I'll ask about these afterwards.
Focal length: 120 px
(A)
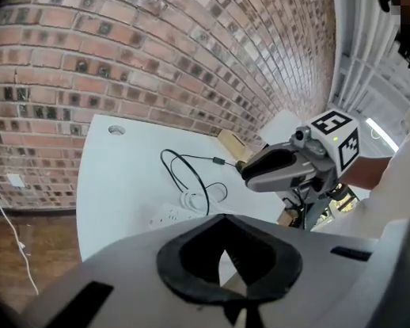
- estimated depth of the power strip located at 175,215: 24.3 centimeters
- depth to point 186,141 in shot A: 55.7 centimeters
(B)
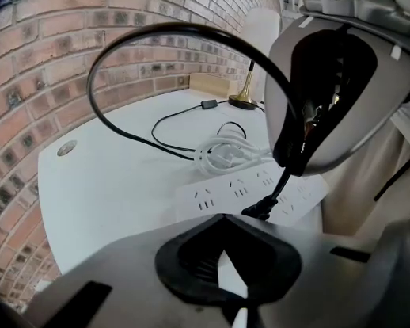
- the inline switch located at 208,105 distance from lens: 37.6 centimeters
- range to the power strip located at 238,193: 13.2 centimeters
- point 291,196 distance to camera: 12.7 centimeters
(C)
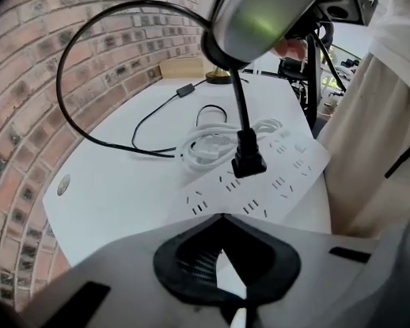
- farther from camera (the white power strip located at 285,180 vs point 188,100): point 188,100
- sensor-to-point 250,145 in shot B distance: 18.7 centimeters
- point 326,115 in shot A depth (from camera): 13.2 centimeters
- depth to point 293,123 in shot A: 41.4 centimeters
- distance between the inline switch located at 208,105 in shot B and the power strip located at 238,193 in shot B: 33.9 centimeters
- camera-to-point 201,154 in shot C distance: 15.3 centimeters
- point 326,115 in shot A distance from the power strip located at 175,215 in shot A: 34.5 centimeters
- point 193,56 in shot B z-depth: 48.4 centimeters
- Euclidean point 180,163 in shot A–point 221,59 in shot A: 48.3 centimeters
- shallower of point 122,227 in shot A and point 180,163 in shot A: point 122,227 in shot A
